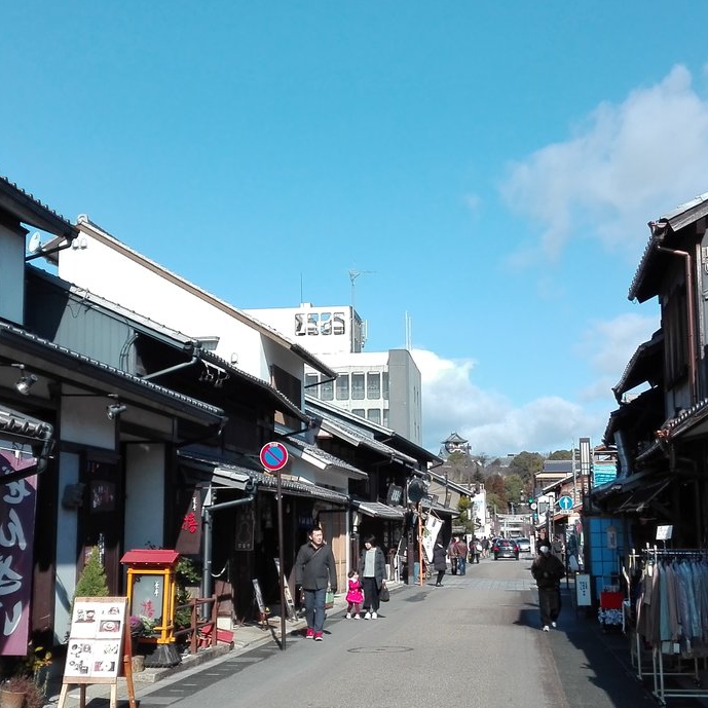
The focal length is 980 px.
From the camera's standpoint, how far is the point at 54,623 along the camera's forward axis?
1157 cm

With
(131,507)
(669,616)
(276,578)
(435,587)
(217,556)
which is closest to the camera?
(669,616)

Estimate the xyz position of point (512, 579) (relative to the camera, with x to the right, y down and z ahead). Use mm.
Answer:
(6915, 9837, 42513)

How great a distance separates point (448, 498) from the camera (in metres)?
69.4

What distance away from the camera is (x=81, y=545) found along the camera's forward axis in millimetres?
12382

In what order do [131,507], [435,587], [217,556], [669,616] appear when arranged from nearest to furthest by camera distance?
[669,616], [131,507], [217,556], [435,587]

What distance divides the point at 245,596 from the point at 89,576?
9.43 metres

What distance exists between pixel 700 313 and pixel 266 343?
41.7 feet

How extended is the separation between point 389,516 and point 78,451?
23.8 m

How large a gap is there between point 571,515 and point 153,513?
1093 inches

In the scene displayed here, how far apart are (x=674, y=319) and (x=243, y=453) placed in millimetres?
9461

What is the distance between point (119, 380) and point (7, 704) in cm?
407

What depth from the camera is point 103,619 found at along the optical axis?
9.81 metres

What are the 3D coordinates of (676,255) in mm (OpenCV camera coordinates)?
(5565, -1700, 16897)

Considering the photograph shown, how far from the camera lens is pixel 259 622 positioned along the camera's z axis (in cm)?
1998

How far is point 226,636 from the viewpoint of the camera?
16.2 meters

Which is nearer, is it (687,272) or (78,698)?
(78,698)

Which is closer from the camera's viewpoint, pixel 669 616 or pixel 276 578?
pixel 669 616

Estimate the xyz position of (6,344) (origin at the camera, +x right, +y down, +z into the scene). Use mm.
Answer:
(-3434, -91, 9670)

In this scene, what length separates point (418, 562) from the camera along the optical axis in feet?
135

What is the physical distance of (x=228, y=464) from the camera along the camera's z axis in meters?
18.7

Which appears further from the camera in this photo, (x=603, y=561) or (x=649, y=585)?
(x=603, y=561)

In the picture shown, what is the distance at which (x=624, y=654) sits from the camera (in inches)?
603
